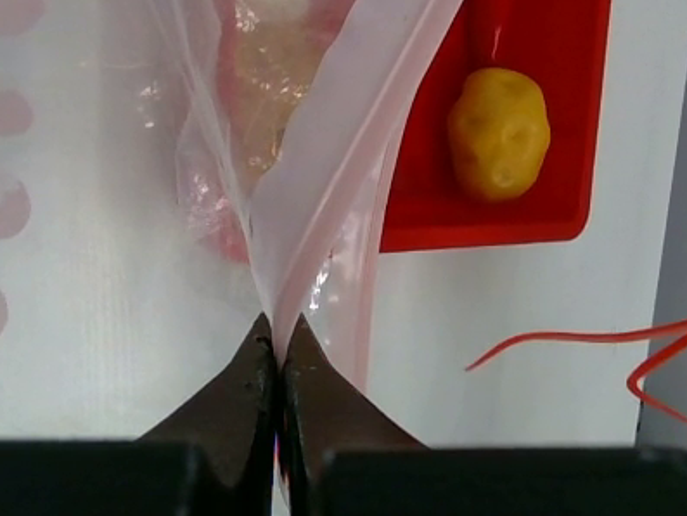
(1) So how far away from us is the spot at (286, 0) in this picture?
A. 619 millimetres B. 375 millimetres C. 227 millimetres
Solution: B
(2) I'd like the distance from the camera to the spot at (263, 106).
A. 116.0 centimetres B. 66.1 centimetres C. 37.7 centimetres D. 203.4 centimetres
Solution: C
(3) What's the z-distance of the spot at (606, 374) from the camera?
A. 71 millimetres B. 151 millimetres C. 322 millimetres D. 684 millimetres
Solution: D
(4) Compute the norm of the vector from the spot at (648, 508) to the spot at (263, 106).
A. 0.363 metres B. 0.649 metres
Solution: A
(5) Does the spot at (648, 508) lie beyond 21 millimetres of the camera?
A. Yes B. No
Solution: A
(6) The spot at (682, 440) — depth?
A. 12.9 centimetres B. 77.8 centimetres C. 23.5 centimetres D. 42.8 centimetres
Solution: B
